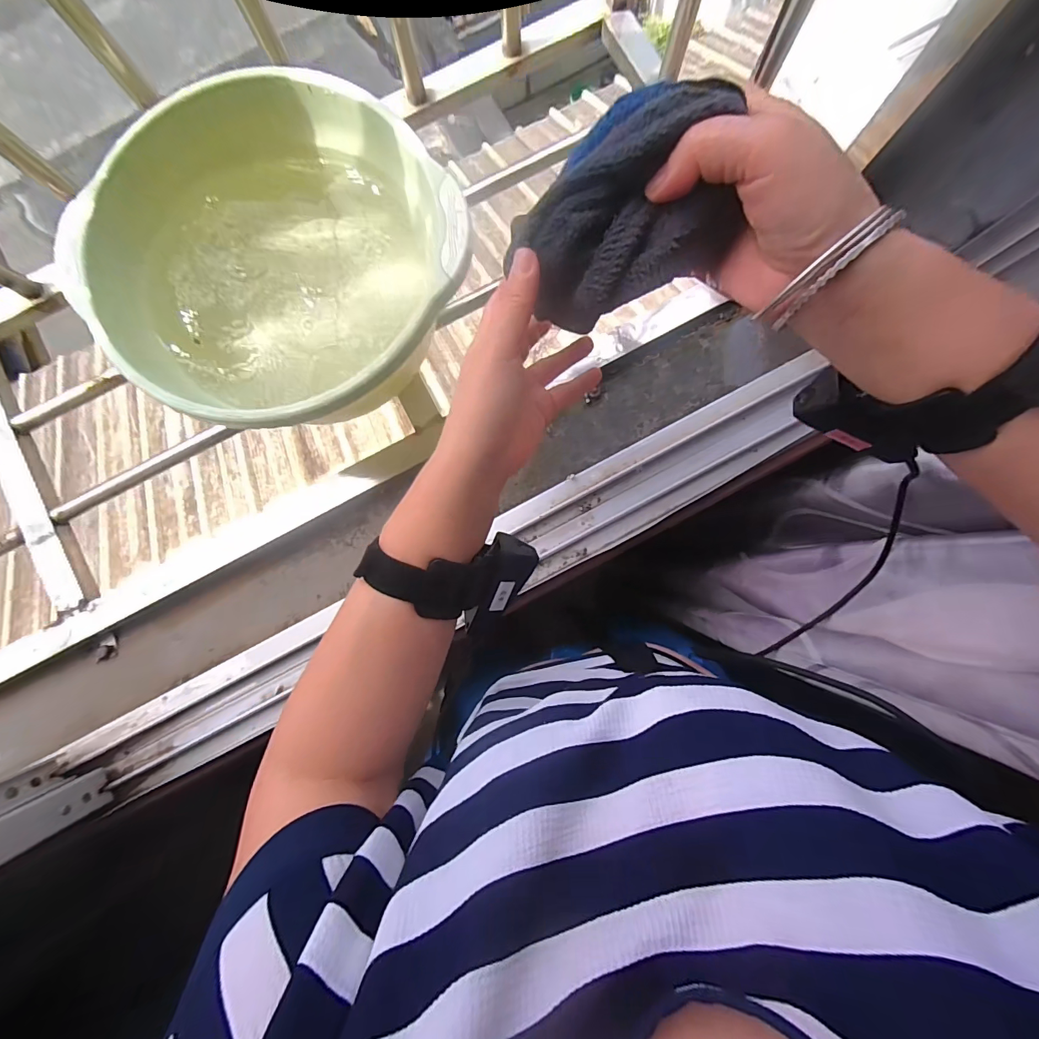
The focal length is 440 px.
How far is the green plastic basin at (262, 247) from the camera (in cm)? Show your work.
Opposite edges: (53, 247), (472, 247)
Actual size ≈ 38.9 cm
Apparent size = 472 - 53 = 419 px
Distance from the camera = focal length * actual size / apparent size = 440 * 38.9 / 419 = 40.8 cm
